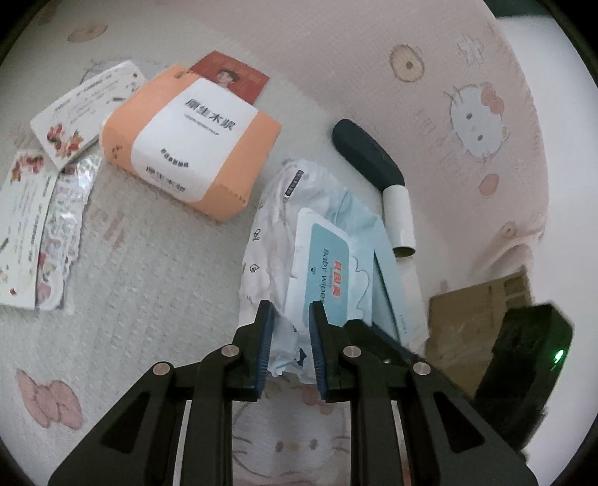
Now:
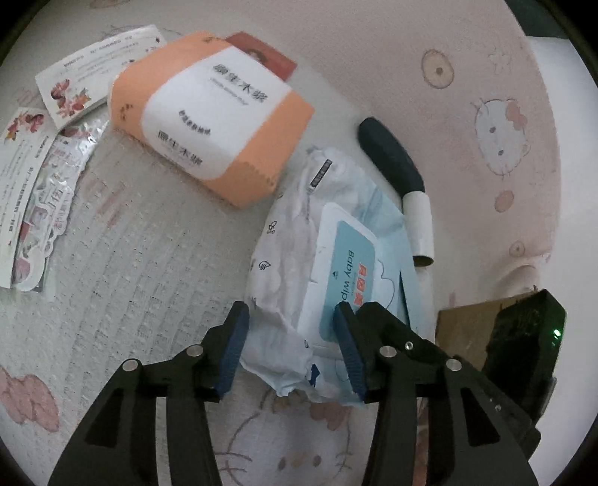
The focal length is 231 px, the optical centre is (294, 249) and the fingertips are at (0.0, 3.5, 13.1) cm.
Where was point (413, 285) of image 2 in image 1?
[395, 276]
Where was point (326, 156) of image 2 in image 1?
[298, 167]
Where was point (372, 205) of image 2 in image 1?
[342, 208]
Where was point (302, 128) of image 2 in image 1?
[270, 146]
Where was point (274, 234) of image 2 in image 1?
[259, 240]
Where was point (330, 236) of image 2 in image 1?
[305, 237]
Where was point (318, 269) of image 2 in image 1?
[297, 266]
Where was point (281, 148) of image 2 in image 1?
[251, 169]
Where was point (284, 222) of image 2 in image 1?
[267, 229]
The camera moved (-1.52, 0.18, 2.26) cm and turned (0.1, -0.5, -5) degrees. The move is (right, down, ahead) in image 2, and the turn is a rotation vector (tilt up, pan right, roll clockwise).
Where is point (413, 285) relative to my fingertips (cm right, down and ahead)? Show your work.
Same point in image 1: (395, 276)
Lens distortion: too large to triangulate
Depth ~ 22.0 cm
Right of the camera ~ 12.8 cm
Down from the camera ~ 3.8 cm
From the fingertips = (right, down, depth) - fingertips = (12.8, 3.8, 22.0) - (0.0, 3.5, 13.1) = (12.8, 0.3, 8.9) cm
Between the fingers? no
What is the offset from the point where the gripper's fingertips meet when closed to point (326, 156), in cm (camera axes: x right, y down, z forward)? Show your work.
Same point in image 1: (298, 167)
Lens distortion: too large to triangulate
Depth ~ 14.4 cm
Right of the camera ~ 2.2 cm
Down from the camera ~ -6.2 cm
From the fingertips = (right, down, depth) - fingertips = (2.2, -6.2, 14.4) - (0.0, 3.5, 13.1) = (2.2, -9.7, 1.3) cm
Between the fingers? no
